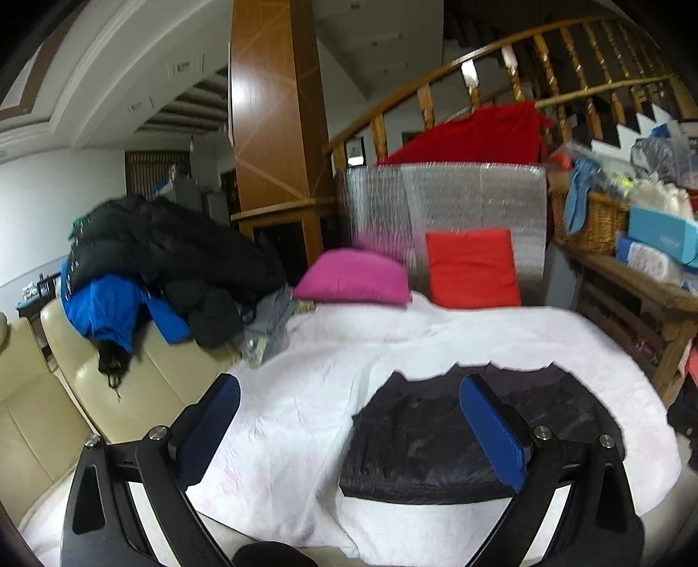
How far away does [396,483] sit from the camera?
1.004 ft

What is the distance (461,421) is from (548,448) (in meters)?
0.39

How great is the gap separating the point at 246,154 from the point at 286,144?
0.682 ft

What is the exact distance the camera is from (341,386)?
23.99 inches

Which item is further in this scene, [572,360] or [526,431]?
[572,360]

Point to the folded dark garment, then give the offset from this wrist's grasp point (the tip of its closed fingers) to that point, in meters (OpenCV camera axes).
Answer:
(436, 436), offset (0.139, 0.182, 0.238)

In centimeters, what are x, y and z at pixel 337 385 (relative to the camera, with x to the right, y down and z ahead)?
(-2.5, 20.3, 61.5)

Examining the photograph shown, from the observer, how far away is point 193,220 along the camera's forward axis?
2.242 ft

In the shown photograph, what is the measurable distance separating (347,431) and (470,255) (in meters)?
0.87

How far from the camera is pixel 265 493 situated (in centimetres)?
35.1

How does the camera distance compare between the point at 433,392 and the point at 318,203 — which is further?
the point at 318,203

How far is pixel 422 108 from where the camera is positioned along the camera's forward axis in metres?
0.98

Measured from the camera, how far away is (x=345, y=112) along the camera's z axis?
145.02 inches

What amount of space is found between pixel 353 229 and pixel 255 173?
0.52 m

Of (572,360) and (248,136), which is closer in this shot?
(572,360)

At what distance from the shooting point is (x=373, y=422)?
421 mm

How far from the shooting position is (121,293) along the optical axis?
454 millimetres

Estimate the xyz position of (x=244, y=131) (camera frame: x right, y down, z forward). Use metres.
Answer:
(-0.468, -0.765, 0.970)
